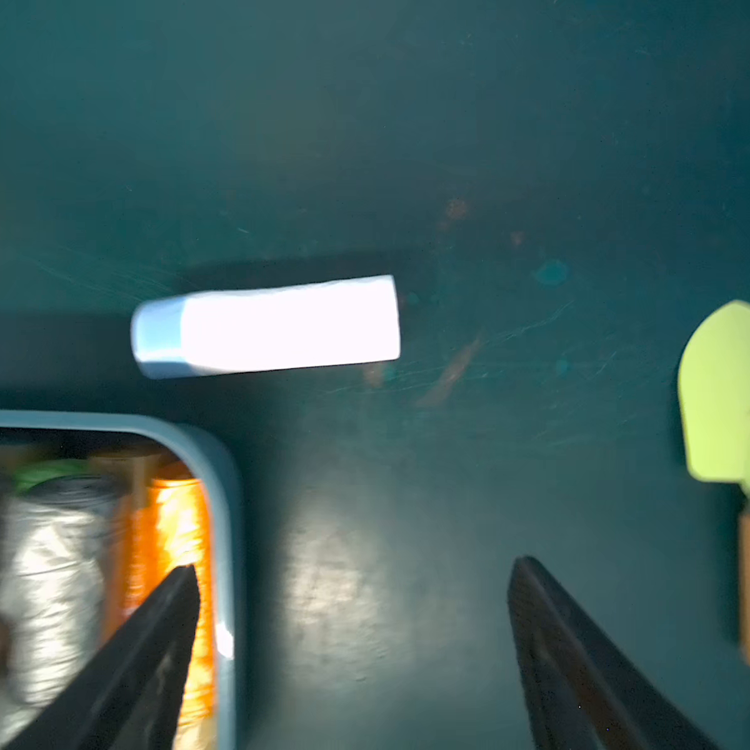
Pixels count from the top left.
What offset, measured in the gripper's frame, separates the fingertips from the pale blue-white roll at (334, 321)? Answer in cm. 0.6 left, 0.2 up and 15.4 forward
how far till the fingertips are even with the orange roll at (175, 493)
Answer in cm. 10.7
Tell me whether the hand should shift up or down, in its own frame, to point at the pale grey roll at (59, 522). down
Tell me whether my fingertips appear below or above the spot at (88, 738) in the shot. above
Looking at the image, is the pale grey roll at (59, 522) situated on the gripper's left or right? left
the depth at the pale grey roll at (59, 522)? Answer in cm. 19.3
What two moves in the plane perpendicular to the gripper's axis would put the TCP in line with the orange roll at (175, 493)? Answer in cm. 8.9 left and 7.1 down
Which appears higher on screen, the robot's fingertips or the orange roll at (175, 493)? the orange roll at (175, 493)
